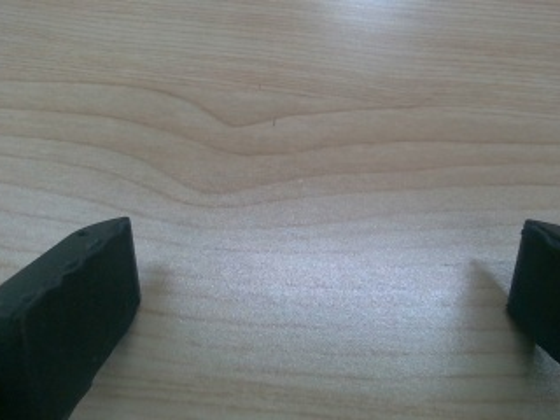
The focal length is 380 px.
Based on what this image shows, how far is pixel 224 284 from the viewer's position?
0.098m

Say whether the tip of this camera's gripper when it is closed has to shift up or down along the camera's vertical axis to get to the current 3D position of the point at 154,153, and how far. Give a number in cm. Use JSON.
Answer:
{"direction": "up", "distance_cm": 2.4}

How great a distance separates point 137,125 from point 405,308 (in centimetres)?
9.5

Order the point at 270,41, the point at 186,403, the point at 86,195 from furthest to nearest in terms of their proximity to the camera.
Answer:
the point at 270,41, the point at 86,195, the point at 186,403

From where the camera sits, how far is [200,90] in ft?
0.411

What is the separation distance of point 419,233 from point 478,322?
0.026m

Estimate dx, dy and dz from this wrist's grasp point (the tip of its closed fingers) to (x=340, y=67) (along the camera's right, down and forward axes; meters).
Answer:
(0.009, -0.055, 0.017)

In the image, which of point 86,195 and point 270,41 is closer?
point 86,195

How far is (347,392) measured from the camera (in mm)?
87

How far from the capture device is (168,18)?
0.140m

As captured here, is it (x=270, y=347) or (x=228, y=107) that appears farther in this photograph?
(x=228, y=107)

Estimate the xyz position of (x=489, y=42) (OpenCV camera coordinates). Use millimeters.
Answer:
(75, -60, 133)

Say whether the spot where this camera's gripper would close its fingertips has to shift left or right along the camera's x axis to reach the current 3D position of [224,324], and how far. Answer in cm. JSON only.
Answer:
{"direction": "left", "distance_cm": 2.5}

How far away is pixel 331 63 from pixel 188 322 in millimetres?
94

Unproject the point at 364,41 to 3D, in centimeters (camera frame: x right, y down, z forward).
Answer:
(3.0, -6.0, 13.4)

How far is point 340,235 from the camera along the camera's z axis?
103 millimetres

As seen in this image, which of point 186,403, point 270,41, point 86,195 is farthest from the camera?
point 270,41

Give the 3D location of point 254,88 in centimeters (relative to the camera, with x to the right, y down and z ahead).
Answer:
(-0.8, -4.0, 12.5)

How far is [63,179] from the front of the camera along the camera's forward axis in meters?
0.112

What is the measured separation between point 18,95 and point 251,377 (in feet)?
0.380

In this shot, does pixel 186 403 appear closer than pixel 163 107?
Yes

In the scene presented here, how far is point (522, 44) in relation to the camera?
0.132 m

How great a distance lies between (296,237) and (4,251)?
7.8 cm

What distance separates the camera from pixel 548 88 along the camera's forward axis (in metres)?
0.124

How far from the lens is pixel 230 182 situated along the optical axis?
11.0 cm

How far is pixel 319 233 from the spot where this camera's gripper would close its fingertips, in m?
0.009
